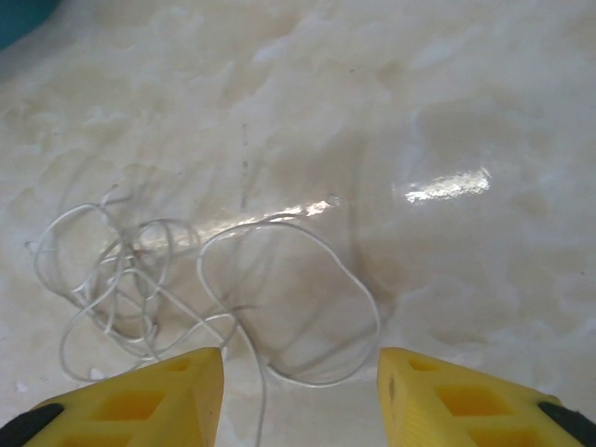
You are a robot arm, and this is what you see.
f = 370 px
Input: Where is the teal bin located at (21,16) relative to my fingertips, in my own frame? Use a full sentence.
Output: Your fingertips get to the teal bin located at (21,16) if you move the hand 5 in to the left, 3 in up and 4 in forward.
